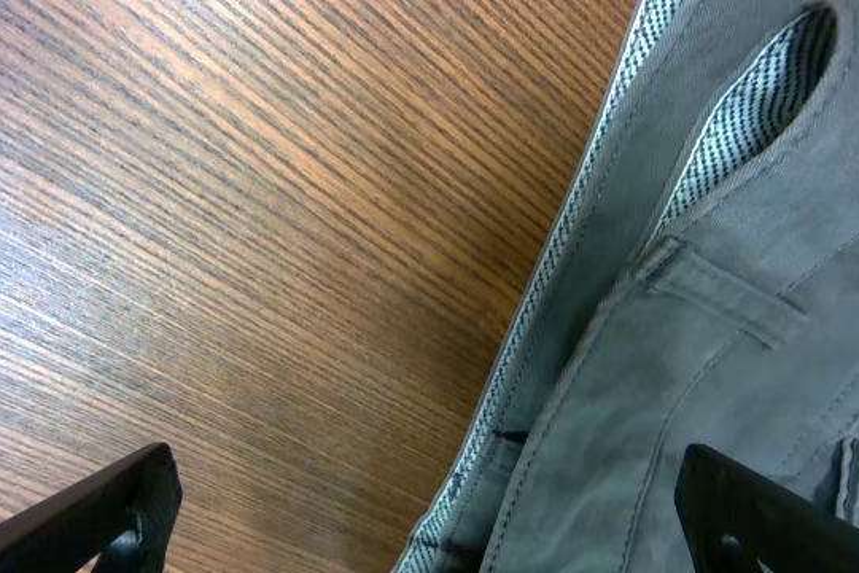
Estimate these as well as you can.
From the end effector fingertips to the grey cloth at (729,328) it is 11.0 centimeters.
